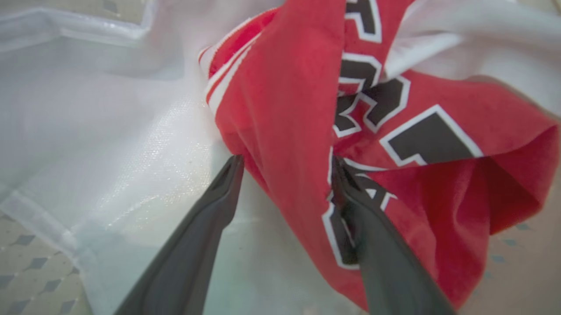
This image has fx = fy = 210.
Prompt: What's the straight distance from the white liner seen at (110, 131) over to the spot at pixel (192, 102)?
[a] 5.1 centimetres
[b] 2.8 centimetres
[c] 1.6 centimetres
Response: [a]

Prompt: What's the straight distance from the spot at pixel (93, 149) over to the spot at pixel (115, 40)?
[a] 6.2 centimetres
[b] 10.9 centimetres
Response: [a]

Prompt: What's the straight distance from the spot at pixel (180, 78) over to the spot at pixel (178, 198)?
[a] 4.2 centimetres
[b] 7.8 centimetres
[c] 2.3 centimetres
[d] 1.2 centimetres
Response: [b]

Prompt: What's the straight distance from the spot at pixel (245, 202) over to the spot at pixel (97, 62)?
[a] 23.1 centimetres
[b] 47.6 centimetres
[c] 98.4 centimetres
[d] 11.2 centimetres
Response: [d]

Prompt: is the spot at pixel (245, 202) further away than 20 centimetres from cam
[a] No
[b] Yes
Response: [a]

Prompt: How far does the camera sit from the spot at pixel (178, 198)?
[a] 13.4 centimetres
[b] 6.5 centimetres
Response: [a]

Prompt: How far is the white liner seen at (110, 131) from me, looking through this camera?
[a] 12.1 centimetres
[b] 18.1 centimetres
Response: [a]

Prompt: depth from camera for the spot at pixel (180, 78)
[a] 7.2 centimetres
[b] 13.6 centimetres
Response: [b]

